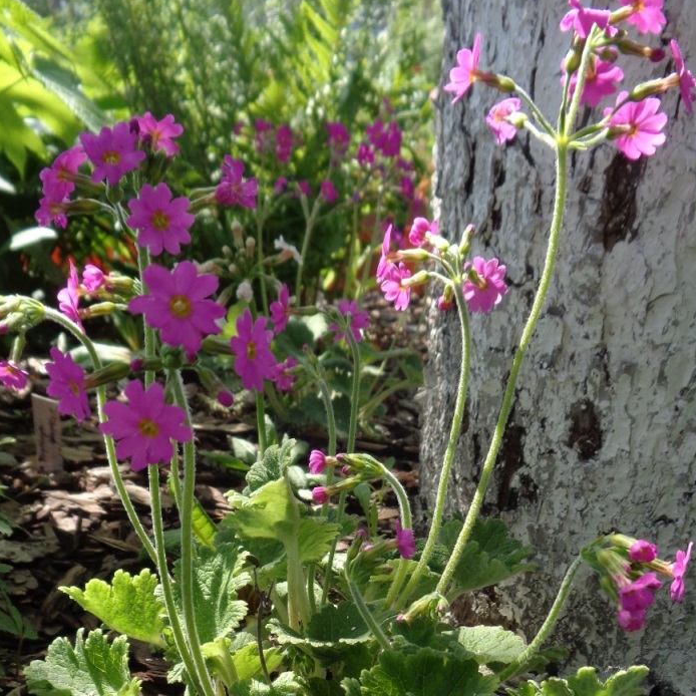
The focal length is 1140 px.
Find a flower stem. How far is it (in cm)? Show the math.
Position in the image: (513, 370)
Edges: (442, 593), (567, 147)
Size in the image = √((567 - 442)² + (593 - 147)²) = 463 px
Actual size ≈ 17.4 cm
Distance = focal length · actual size / size in the image = 1140 · 17.4 / 463 = 42.8 cm
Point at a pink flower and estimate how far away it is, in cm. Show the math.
Position in the image: (180, 304)
Edges: (146, 267), (207, 335)
Size in the image = √((207 - 146)² + (335 - 267)²) = 91 px
Actual size ≈ 2.8 cm
Distance = focal length · actual size / size in the image = 1140 · 2.8 / 91 = 35.1 cm
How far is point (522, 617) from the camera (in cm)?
56.3
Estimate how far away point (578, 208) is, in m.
0.493
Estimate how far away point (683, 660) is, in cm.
53.9
